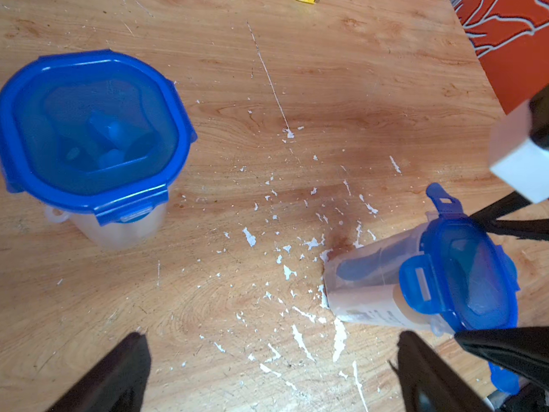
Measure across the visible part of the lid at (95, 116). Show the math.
Real size ≈ 8.4 cm
Endpoints: (62, 209), (118, 53)
Size in pixels = √((118 - 62)² + (209 - 53)²) = 166 px
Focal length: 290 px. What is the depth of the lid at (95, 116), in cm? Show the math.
Distance from the camera = focal length × real size / size in pixels = 290 × 8.4 / 166 = 14.7 cm
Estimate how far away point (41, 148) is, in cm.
12.9
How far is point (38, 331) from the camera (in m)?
0.216
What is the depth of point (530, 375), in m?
0.160
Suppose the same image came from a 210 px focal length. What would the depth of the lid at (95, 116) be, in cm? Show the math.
Distance from the camera = focal length × real size / size in pixels = 210 × 8.4 / 166 = 10.6 cm
